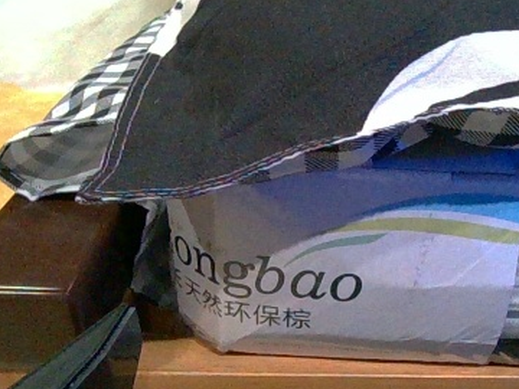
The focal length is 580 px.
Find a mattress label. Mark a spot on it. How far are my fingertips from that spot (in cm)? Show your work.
Where the fingertips would meet: at (365, 331), depth ≈ 10.2 cm
Mattress label: at (330, 274), depth ≈ 19.0 cm
Ahead = object depth - fingertip depth = 19.0 - 10.2 = 8.8 cm
Right of the fingertips ≈ -0.4 cm
Down from the fingertips ≈ 0.0 cm
Total distance = sqrt(ahead^2 + right^2 + down^2) = sqrt(8.8^2 + (-0.4)^2 + 0.0^2) = 8.8 cm
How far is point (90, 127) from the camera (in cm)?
27.0
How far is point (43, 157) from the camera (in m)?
0.249
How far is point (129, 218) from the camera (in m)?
0.226
